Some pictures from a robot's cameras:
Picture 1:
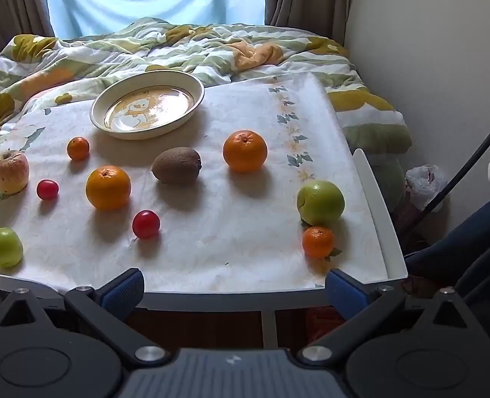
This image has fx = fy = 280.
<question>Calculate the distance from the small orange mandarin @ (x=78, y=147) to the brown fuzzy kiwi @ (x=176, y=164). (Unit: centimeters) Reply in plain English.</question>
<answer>The vector from the small orange mandarin @ (x=78, y=147) to the brown fuzzy kiwi @ (x=176, y=164) has a length of 17.2 centimetres.</answer>
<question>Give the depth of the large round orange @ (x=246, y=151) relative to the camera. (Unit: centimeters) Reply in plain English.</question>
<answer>The depth of the large round orange @ (x=246, y=151) is 34.4 centimetres.</answer>
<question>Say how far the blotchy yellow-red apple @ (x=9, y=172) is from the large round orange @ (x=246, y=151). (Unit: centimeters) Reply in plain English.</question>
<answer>The large round orange @ (x=246, y=151) lies at a distance from the blotchy yellow-red apple @ (x=9, y=172) of about 33.9 centimetres.</answer>
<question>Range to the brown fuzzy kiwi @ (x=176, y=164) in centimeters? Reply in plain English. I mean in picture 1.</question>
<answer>Relative to the camera, the brown fuzzy kiwi @ (x=176, y=164) sits at a depth of 33.1 centimetres.</answer>
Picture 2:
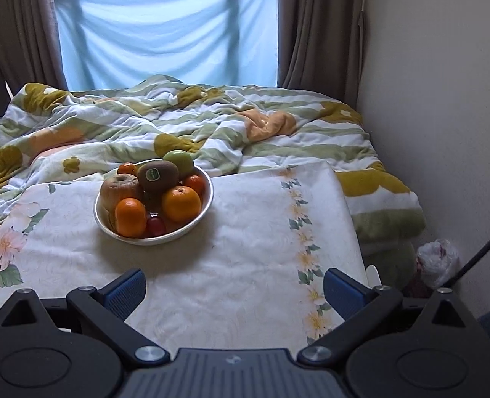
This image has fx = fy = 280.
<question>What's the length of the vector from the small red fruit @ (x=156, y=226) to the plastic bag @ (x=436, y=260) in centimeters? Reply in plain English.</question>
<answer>The 3D distance between the small red fruit @ (x=156, y=226) and the plastic bag @ (x=436, y=260) comes to 76.0 centimetres.</answer>
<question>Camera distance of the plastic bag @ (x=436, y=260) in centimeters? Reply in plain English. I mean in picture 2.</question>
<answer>Measured from the camera, the plastic bag @ (x=436, y=260) is 68.2 centimetres away.</answer>
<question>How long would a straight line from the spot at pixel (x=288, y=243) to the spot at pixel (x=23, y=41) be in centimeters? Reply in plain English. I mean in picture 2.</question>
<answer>The Euclidean distance from the spot at pixel (x=288, y=243) to the spot at pixel (x=23, y=41) measures 168.5 centimetres.</answer>
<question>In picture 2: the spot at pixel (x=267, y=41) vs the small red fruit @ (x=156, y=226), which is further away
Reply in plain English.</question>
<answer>Between the spot at pixel (x=267, y=41) and the small red fruit @ (x=156, y=226), the object deeper in the scene is the spot at pixel (x=267, y=41).</answer>
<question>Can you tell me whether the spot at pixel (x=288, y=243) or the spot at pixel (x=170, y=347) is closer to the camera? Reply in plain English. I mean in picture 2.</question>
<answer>Comparing the spot at pixel (x=288, y=243) with the spot at pixel (x=170, y=347), the nearer to the camera is the spot at pixel (x=170, y=347).</answer>
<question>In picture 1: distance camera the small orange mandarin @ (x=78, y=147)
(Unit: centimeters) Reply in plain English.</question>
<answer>The picture puts the small orange mandarin @ (x=78, y=147) at a depth of 36.5 centimetres.</answer>
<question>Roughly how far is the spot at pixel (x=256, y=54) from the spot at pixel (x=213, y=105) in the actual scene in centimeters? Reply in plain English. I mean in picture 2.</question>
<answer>A straight line from the spot at pixel (x=256, y=54) to the spot at pixel (x=213, y=105) would be 57.2 centimetres long.</answer>
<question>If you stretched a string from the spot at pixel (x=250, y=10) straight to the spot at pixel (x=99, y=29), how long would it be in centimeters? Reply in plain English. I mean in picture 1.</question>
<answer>The direct distance between the spot at pixel (x=250, y=10) and the spot at pixel (x=99, y=29) works out to 90.3 centimetres.</answer>
